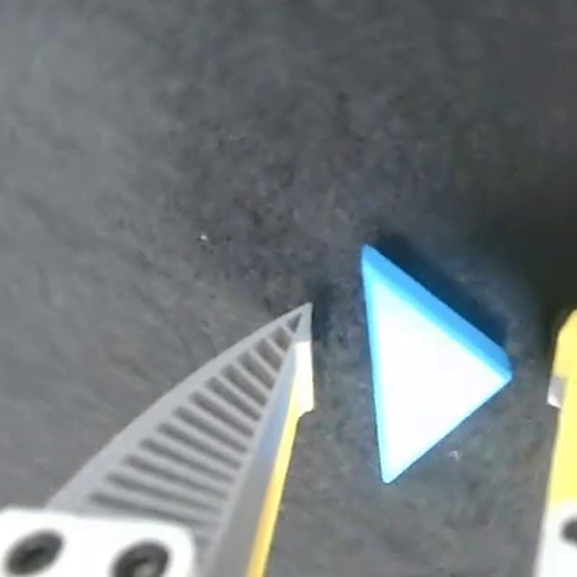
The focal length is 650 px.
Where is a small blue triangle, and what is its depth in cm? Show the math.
Location: (421, 360)
Endpoints: (372, 364), (506, 352)
Span in the image = √((506 − 372)² + (364 − 352)²) = 135 px
True span ≈ 2.4 cm
Depth = focal length × true span ÷ span in the image = 650 × 2.4 ÷ 135 = 11.6 cm
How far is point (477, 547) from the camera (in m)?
0.134
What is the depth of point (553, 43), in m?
0.095
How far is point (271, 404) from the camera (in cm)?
9.9
